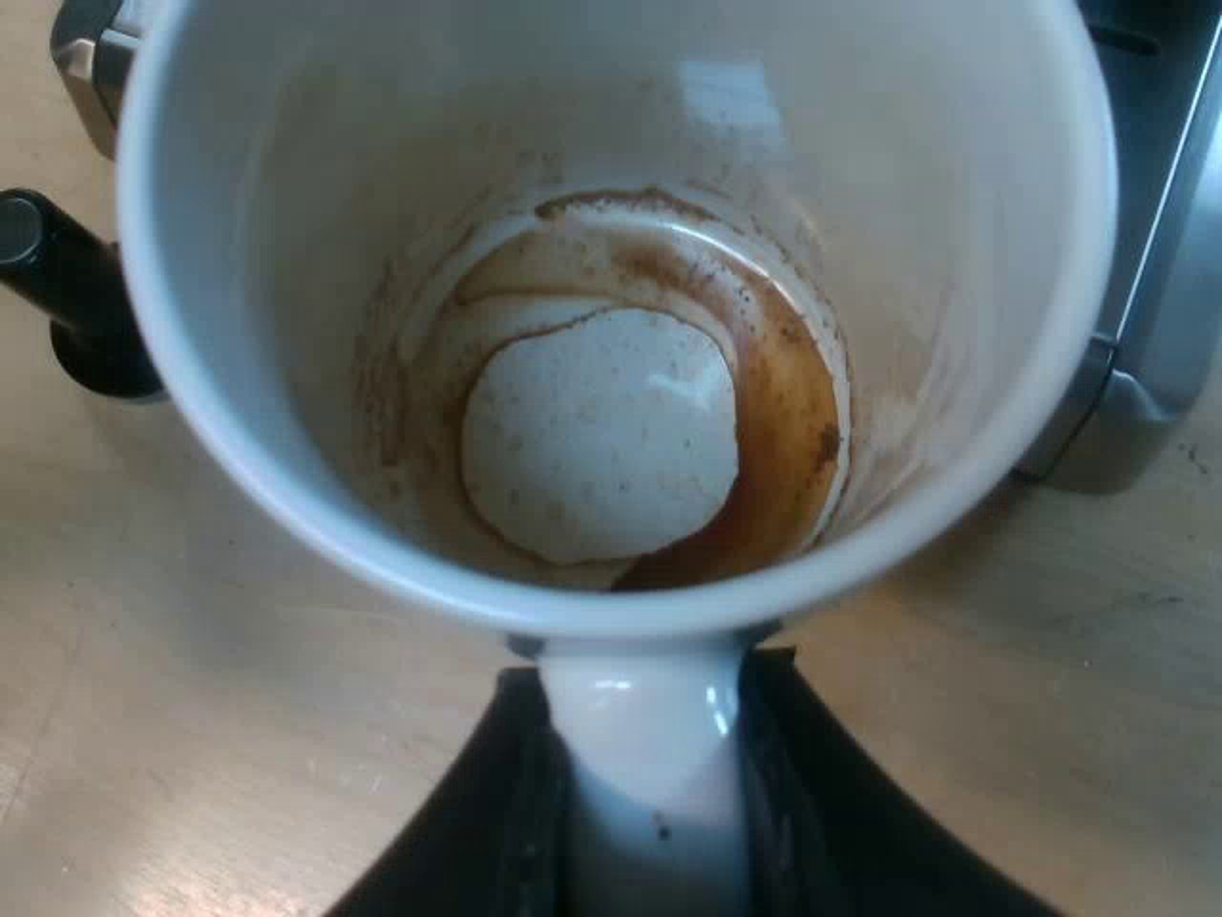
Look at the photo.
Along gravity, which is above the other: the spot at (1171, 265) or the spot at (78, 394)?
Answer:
spot at (1171, 265)
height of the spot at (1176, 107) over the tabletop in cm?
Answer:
6
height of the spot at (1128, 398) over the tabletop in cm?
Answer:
5
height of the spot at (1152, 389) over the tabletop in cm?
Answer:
5
